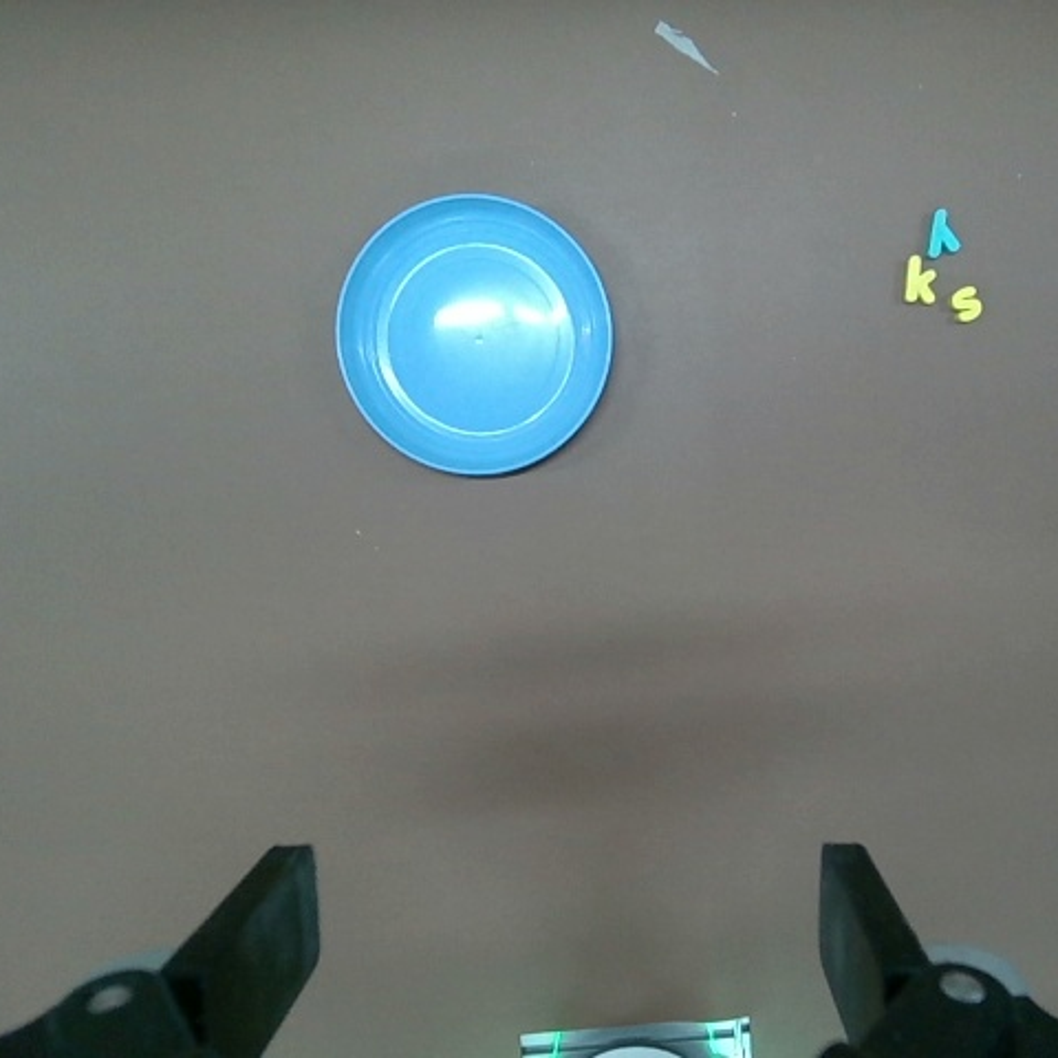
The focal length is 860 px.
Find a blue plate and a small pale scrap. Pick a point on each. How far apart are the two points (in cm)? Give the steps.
Blue plate: pixel (474, 331), depth ≈ 62.8 cm
Small pale scrap: pixel (679, 42), depth ≈ 60.6 cm
Gap across the image ≈ 25.2 cm
Depth gap = 62.8 − 60.6 = 2.2 cm
Total distance = √(gap across the image² + depth gap²) = √(25.2² + 2.2²) = 25.3 cm
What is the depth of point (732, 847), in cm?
69.7
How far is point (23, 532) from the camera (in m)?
0.65
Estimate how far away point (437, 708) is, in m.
0.68
